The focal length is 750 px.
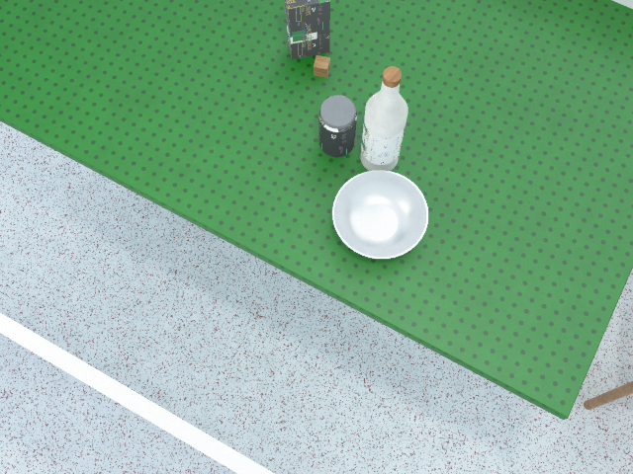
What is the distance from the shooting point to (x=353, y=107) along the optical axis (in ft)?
4.565

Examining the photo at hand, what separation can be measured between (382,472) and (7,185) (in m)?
1.531

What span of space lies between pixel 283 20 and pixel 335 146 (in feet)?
1.162

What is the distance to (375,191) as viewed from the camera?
4.787 feet

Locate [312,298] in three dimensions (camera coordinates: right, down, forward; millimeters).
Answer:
(-14, 195, 2352)

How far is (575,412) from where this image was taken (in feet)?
7.297

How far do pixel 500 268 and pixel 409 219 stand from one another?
195mm

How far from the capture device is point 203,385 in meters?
2.261

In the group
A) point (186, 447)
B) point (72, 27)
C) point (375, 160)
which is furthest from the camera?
point (186, 447)

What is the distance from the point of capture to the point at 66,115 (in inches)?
60.63

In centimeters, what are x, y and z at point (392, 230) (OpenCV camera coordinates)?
(14.6, -1.2, 144.1)

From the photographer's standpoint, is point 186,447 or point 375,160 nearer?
point 375,160

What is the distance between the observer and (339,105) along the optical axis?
139.3 cm

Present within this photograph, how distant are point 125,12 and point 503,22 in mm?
821

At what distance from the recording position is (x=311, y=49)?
1.562 metres

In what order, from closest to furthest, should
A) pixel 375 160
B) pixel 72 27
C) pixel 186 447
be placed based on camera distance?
pixel 375 160 < pixel 72 27 < pixel 186 447

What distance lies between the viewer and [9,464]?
2186mm

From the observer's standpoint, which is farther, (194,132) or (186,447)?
(186,447)

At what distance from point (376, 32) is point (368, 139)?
13.55 inches

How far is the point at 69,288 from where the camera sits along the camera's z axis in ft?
7.776

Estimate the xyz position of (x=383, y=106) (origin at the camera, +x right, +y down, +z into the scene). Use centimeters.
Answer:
(11.4, -22.5, 128.1)

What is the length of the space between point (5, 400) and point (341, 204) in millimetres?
1395
